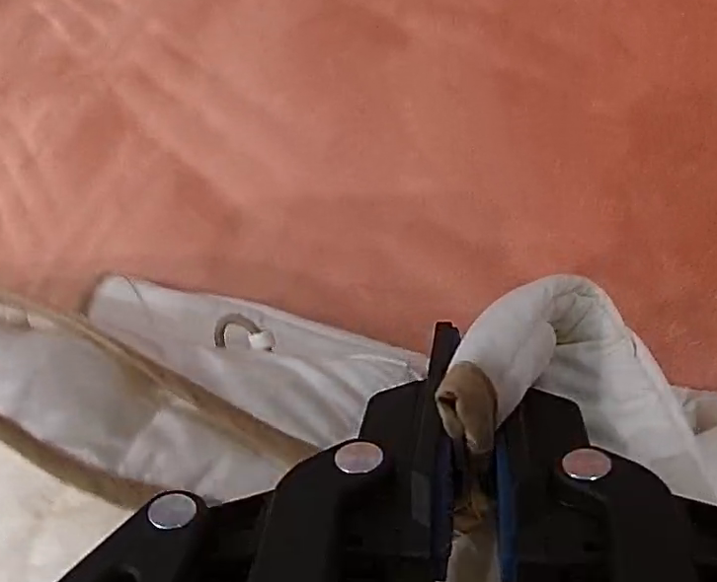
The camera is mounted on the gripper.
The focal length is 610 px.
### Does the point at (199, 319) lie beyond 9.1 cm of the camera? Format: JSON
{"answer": true}

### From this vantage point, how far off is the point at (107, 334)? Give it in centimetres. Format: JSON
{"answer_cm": 19.4}

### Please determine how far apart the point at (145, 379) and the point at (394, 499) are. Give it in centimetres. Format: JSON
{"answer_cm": 12.2}

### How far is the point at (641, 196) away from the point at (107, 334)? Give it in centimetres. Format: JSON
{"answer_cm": 17.4}

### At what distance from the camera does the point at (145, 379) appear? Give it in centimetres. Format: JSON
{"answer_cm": 18.0}

